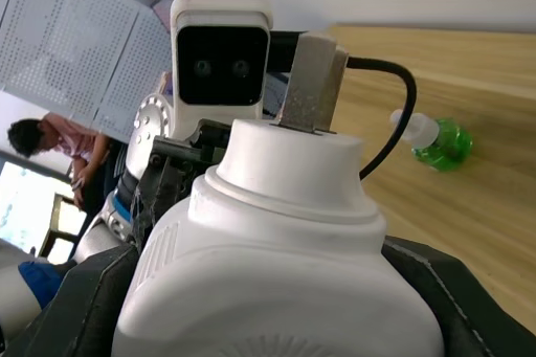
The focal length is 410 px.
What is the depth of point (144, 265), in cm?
7.2
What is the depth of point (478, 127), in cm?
36.7
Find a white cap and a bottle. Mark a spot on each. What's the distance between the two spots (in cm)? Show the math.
White cap: pixel (422, 130), depth: about 35.2 cm
Bottle: pixel (441, 143), depth: about 35.9 cm
Gap in the image plane: about 2.3 cm
Depth gap = 35.9 - 35.2 = 0.7 cm
Distance = sqrt(gap in the image plane^2 + depth gap^2) = sqrt(2.3^2 + 0.7^2) = 2.4 cm
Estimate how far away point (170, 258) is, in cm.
6.7
